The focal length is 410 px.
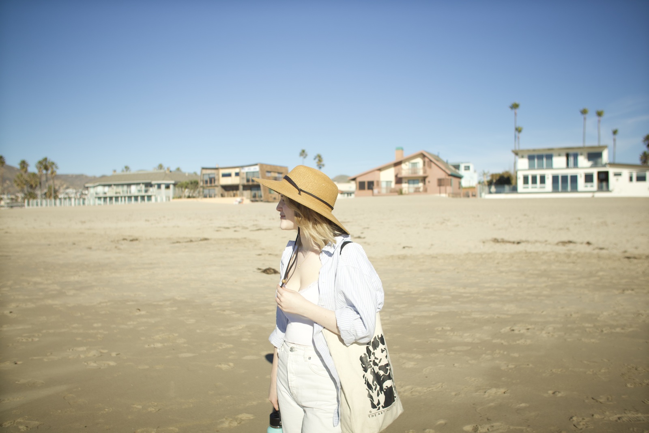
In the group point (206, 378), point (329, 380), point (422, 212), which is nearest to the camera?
point (329, 380)

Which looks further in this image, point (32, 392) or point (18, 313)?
point (18, 313)

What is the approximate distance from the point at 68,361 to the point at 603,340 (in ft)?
18.8

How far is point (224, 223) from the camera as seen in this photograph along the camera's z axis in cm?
2038

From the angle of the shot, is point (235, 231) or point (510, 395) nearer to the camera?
point (510, 395)

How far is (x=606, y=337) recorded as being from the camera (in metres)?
4.67

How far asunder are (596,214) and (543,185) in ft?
98.9

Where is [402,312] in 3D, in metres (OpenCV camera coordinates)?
(1.12, 1.37, 5.79)

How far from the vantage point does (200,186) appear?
67.7 m

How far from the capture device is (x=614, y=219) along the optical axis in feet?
55.8

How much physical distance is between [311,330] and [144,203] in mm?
43727

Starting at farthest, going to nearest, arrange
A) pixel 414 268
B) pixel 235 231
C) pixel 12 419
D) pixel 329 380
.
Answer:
pixel 235 231 → pixel 414 268 → pixel 12 419 → pixel 329 380

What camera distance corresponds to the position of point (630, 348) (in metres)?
4.32

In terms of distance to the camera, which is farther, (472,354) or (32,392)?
(472,354)

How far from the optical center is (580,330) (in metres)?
4.91

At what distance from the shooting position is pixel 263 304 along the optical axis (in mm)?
6320

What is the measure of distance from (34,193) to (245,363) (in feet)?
306

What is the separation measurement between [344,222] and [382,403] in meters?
17.5

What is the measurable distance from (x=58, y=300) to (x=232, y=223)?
14123mm

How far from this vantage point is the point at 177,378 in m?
3.76

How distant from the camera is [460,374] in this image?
3.78m

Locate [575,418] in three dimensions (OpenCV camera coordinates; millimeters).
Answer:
(1871, 1504, 3025)

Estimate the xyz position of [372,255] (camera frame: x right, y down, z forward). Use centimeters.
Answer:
(134, 107, 1133)
